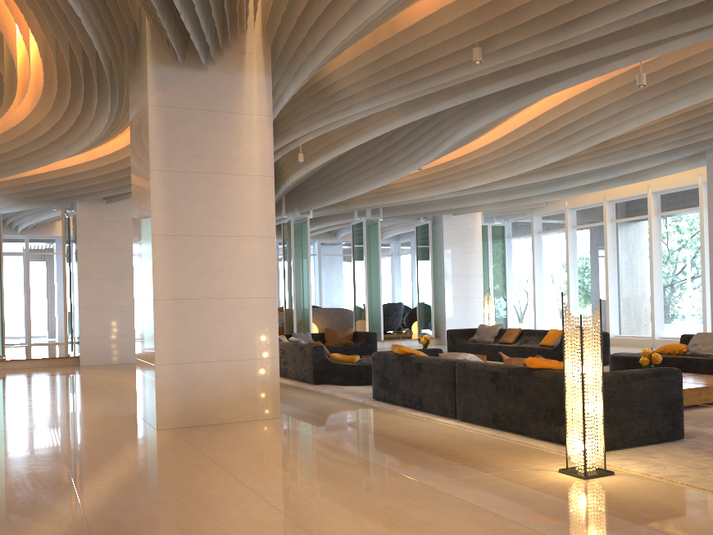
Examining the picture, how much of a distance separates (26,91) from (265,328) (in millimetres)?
4898

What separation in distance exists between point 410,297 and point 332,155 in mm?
15521

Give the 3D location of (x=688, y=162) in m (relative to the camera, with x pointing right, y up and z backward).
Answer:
(6.08, 1.92, -13.31)

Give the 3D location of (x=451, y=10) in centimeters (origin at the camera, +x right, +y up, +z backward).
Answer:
(91, 245, -703)

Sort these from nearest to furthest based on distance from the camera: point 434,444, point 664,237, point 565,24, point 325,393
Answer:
point 434,444, point 565,24, point 325,393, point 664,237

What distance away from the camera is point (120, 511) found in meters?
4.13

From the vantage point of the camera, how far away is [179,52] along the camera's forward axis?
6.99m

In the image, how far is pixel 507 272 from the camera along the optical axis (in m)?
21.0

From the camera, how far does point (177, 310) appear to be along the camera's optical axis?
7.09 meters

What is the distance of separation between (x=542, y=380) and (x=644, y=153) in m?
7.76

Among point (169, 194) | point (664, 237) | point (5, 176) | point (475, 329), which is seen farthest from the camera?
point (664, 237)

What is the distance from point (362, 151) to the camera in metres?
13.3

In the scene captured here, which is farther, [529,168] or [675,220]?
[675,220]

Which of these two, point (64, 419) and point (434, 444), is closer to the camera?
point (434, 444)

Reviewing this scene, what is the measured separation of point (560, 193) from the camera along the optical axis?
16.7 m

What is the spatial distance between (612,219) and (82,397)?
12926mm

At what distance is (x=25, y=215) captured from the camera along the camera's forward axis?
18.7 metres

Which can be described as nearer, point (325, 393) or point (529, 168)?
point (325, 393)

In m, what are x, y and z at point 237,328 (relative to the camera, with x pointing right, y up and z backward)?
(-1.20, -0.62, -7.33)

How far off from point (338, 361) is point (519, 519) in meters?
6.76

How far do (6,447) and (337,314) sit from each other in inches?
592

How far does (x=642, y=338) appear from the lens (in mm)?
16466

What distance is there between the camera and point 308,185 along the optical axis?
1705 cm
